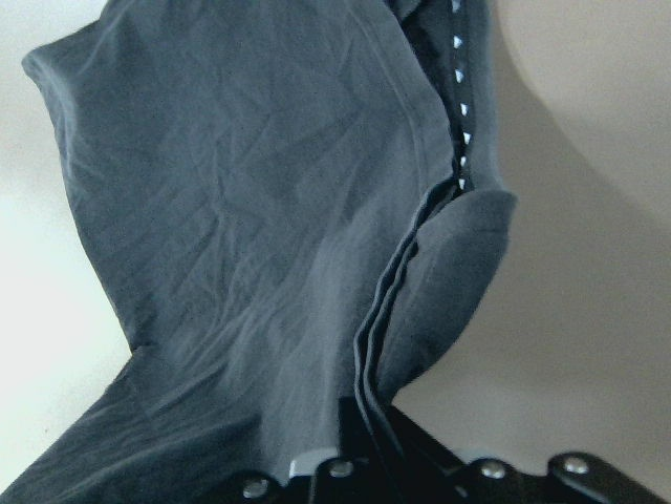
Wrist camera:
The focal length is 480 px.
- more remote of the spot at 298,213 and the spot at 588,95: spot at 298,213
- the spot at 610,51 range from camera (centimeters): 23.1
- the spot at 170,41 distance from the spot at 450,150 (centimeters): 22.2
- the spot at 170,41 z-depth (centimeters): 34.0
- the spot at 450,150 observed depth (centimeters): 24.1
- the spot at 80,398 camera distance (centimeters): 38.2
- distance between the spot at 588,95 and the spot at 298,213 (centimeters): 17.0
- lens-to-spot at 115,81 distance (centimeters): 34.9
